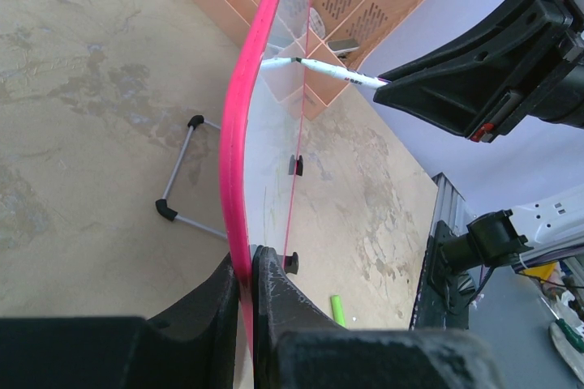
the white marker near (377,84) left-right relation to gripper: right
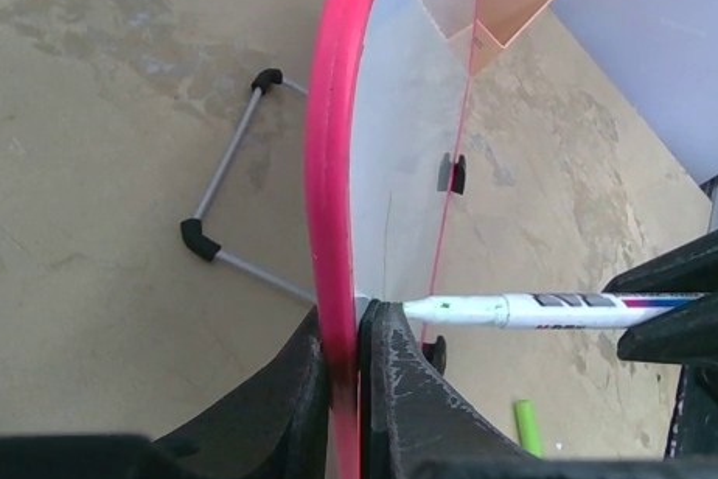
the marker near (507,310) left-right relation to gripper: right
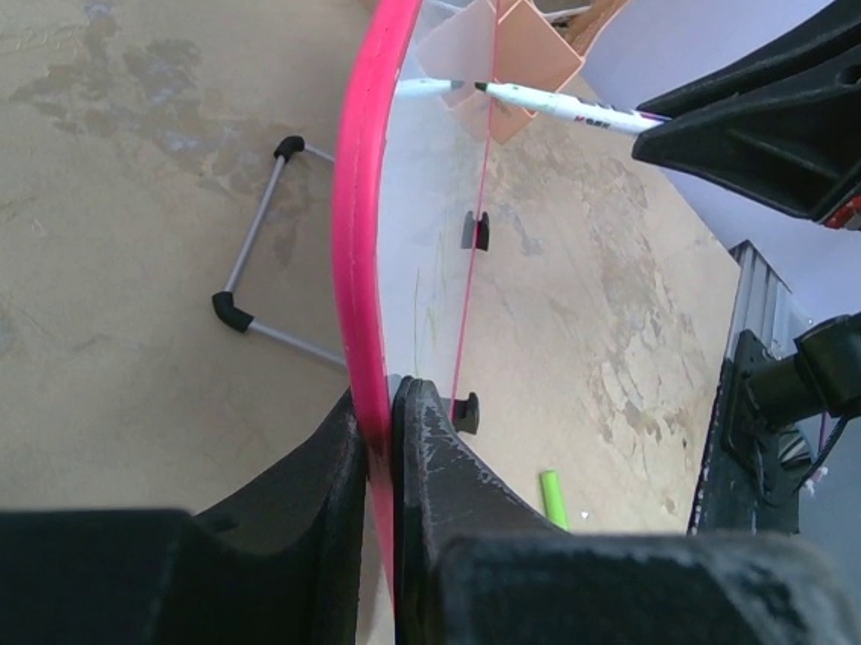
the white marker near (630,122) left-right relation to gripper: right
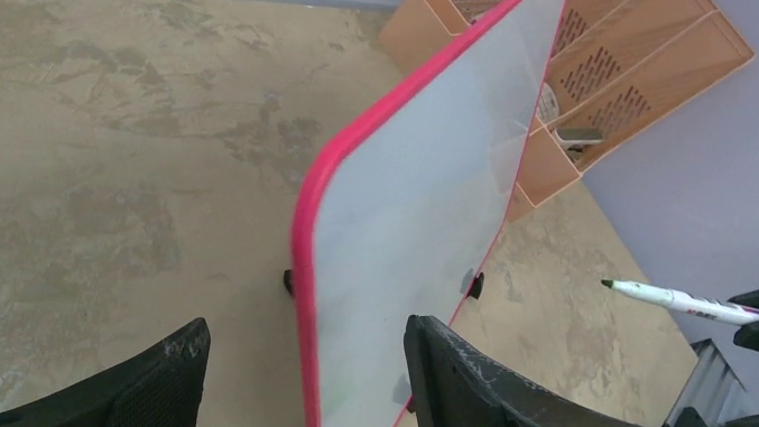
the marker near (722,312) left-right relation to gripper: right
